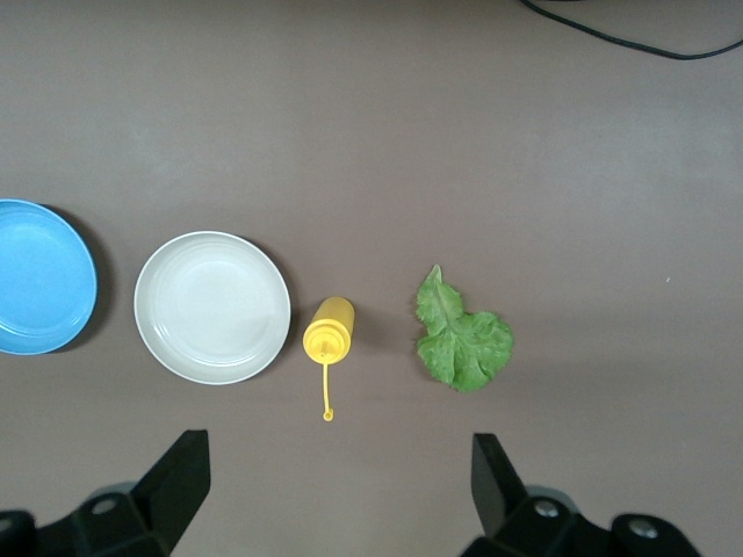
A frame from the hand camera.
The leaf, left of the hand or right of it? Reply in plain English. Relative to the gripper, the leaf is on the right.
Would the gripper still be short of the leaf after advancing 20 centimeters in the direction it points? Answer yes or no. yes
